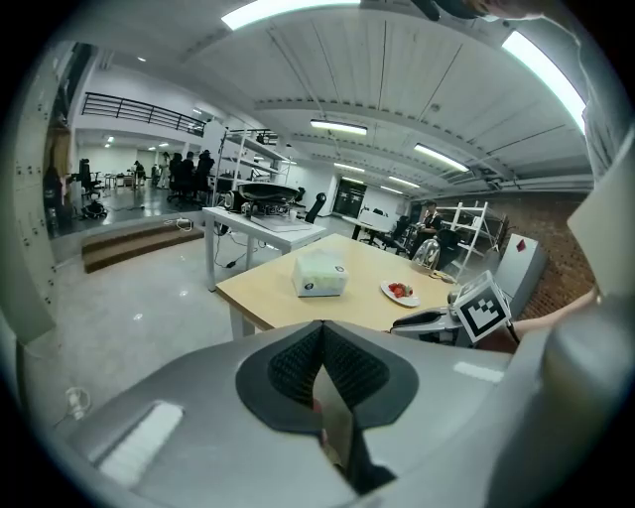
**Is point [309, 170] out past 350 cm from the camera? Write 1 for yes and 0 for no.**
1

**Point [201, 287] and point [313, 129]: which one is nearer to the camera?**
point [201, 287]

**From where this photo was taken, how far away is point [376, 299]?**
43.9 cm

